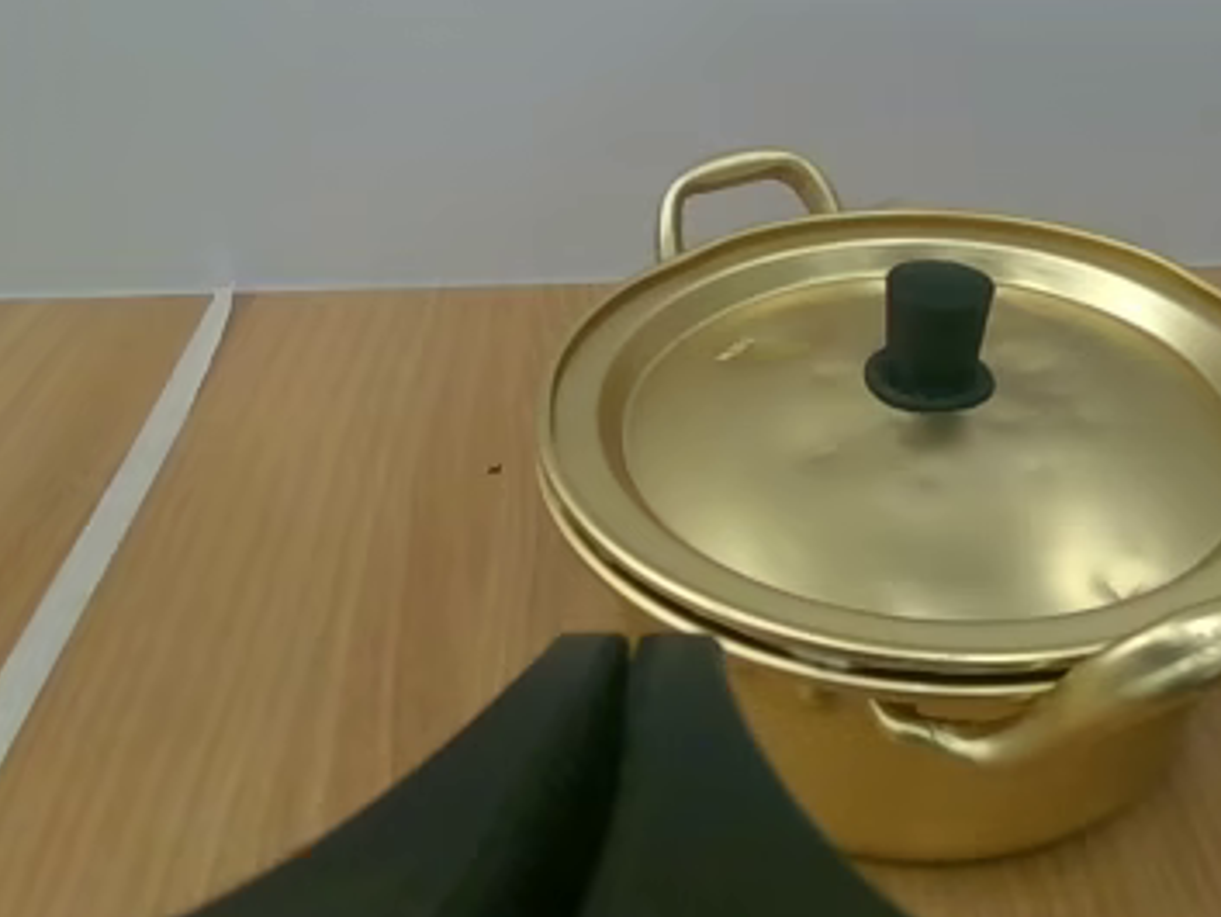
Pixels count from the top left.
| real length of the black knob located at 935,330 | 3.1cm |
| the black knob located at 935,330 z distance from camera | 27.3cm |
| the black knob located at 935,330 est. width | 2.1cm |
